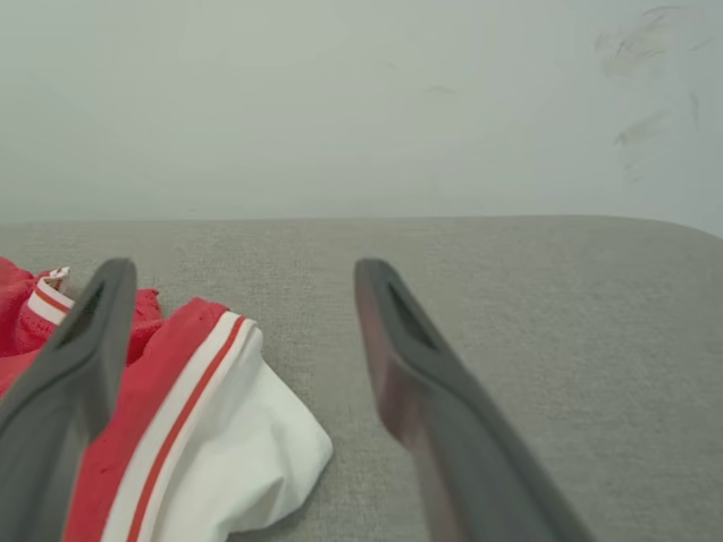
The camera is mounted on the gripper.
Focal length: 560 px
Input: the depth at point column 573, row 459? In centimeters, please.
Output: Roughly 26.5 cm
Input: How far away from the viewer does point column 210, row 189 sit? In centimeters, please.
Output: Roughly 60.8 cm
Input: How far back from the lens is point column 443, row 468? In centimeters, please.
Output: Roughly 7.6 cm
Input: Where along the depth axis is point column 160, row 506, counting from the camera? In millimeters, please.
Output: Roughly 191 mm
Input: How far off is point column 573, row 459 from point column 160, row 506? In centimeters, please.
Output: Roughly 17.7 cm
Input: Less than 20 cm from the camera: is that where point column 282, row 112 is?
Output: No
